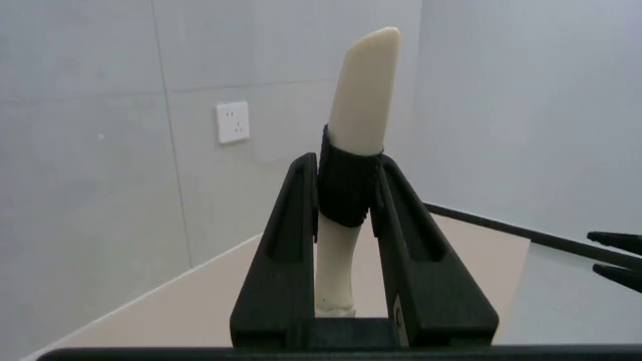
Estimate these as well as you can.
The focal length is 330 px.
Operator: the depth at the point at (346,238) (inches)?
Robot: approximately 4.6 inches
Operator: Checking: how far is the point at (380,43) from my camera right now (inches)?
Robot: approximately 3.6 inches
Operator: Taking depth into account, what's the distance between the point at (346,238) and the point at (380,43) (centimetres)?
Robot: approximately 6.4 centimetres
